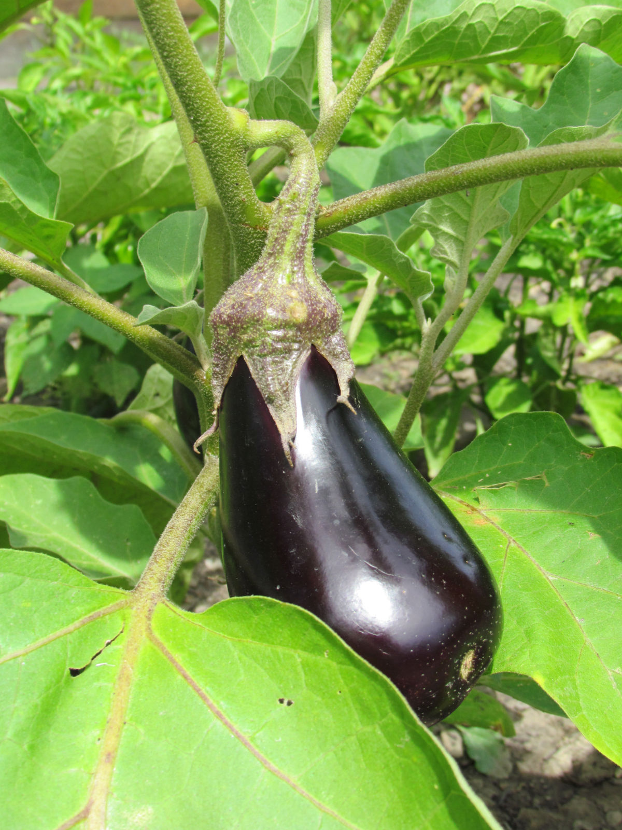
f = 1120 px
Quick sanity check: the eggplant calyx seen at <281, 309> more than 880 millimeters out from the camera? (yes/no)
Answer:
no
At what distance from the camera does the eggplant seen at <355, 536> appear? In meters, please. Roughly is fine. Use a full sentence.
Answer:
From where the picture was taken, the eggplant seen at <355, 536> is about 0.39 meters away.
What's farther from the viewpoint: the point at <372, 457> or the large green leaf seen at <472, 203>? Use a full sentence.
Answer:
When the point at <372, 457> and the large green leaf seen at <472, 203> are compared by camera distance, the farther is the large green leaf seen at <472, 203>.
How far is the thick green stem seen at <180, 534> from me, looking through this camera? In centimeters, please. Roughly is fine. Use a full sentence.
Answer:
The thick green stem seen at <180, 534> lies at roughly 44 centimeters from the camera.
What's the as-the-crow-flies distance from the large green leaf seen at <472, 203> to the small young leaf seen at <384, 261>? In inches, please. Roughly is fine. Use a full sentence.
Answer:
The distance of the large green leaf seen at <472, 203> from the small young leaf seen at <384, 261> is about 2 inches.
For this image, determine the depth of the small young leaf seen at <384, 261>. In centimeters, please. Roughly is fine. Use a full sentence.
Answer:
The z-distance from the camera to the small young leaf seen at <384, 261> is 46 centimeters.
